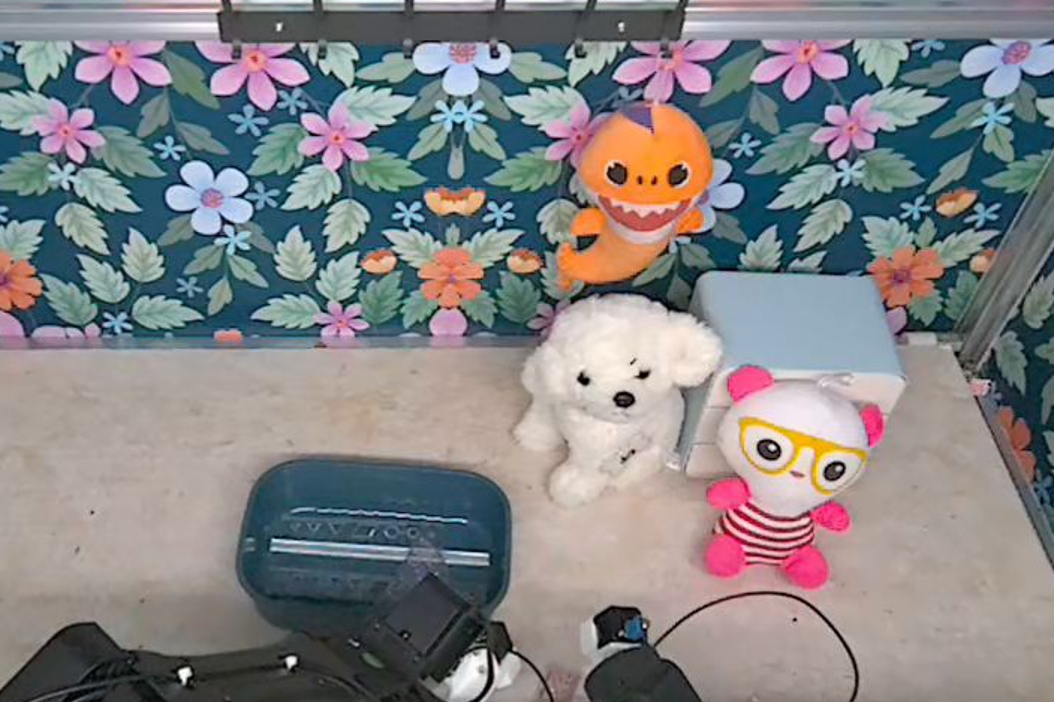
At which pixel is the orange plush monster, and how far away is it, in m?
(647, 169), 0.986 m
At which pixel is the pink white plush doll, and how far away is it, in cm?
(797, 452), 94.3 cm
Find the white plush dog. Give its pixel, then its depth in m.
(607, 377), 0.967 m
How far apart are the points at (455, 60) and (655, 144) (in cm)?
19.8
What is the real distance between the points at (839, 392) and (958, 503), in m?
0.23
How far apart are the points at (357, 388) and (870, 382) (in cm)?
51.4
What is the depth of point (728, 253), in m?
1.18
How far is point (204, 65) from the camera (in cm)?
101.0
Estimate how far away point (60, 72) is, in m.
1.01
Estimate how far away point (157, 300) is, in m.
1.22
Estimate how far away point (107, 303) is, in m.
1.23
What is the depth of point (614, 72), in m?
1.02
